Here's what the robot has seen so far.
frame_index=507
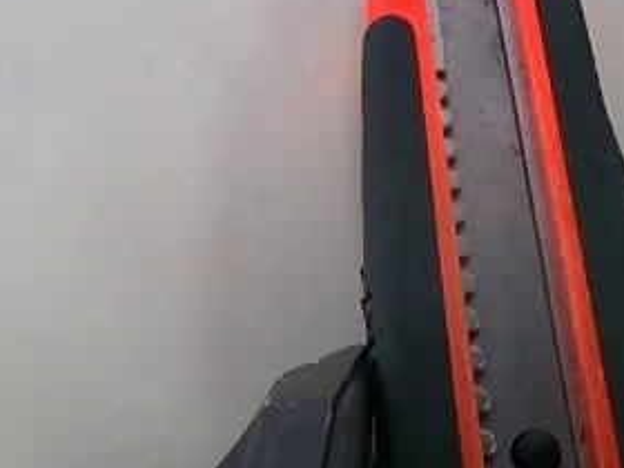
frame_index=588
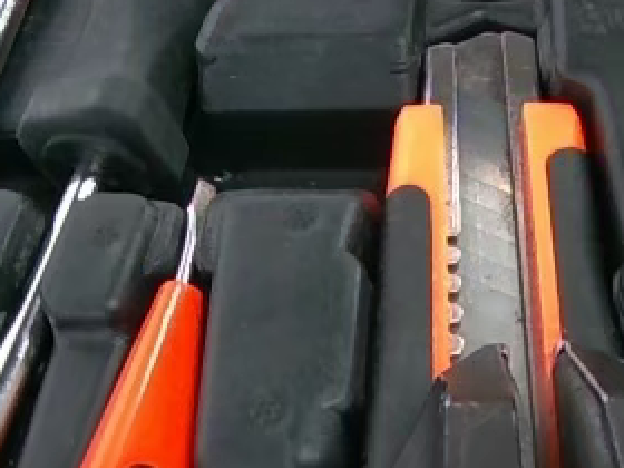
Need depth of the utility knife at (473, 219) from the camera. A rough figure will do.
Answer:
5 in
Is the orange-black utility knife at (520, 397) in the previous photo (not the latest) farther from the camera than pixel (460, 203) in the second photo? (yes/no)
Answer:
no
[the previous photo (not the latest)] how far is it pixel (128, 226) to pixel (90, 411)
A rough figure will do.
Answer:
1 in
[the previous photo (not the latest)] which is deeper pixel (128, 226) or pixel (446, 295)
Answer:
pixel (128, 226)
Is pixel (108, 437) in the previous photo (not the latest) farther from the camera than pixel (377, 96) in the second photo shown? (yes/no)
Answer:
no
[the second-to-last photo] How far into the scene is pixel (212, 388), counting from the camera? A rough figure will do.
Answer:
4 in
